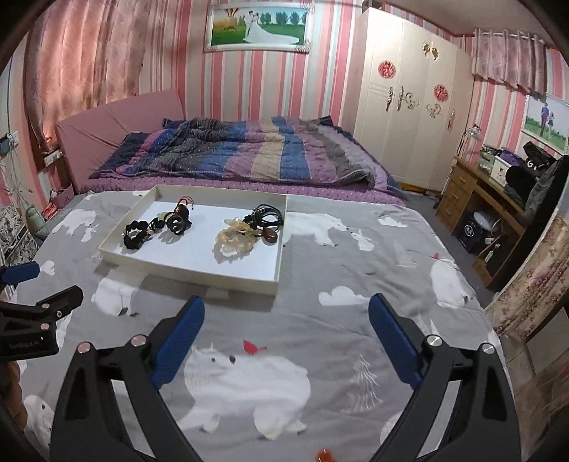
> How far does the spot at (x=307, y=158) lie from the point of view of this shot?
Somewhere near 1.4 metres.
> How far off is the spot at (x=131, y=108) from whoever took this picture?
Roughly 1.5 metres from the viewpoint.
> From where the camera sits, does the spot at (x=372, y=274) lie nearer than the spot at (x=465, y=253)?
Yes
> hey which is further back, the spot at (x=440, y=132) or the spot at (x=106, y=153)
My answer is the spot at (x=440, y=132).
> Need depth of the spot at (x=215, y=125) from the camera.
Looks like 1.7 metres.
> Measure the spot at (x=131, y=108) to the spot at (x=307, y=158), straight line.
That's roughly 1.8 metres.
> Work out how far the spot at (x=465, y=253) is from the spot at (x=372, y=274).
It comes to 2.1 metres.
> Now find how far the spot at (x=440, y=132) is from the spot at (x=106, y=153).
3.6 metres or so.
